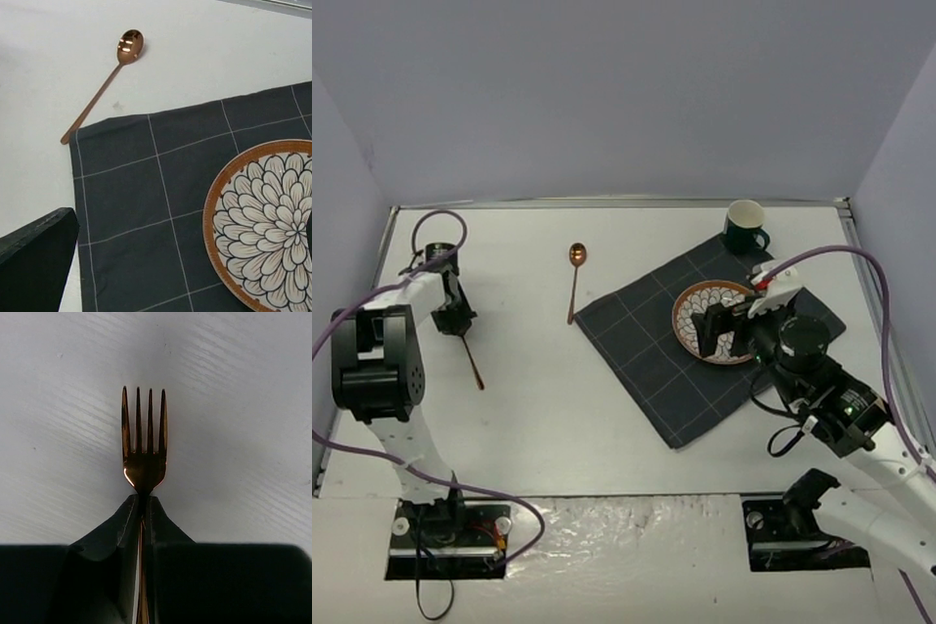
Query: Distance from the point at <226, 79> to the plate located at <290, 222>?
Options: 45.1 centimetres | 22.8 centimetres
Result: 22.8 centimetres
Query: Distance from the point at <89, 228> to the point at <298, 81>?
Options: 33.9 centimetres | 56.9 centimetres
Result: 33.9 centimetres
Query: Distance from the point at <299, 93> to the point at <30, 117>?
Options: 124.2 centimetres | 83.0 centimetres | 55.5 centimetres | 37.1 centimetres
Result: 37.1 centimetres
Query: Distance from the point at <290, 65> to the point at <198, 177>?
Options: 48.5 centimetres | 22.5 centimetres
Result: 22.5 centimetres
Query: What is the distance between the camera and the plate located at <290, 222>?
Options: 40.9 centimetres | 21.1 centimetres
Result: 40.9 centimetres
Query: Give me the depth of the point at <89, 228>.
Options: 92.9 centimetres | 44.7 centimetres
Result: 44.7 centimetres
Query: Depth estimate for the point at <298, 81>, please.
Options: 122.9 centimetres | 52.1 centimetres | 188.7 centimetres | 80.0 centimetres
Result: 52.1 centimetres
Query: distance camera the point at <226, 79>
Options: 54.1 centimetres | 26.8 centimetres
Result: 54.1 centimetres
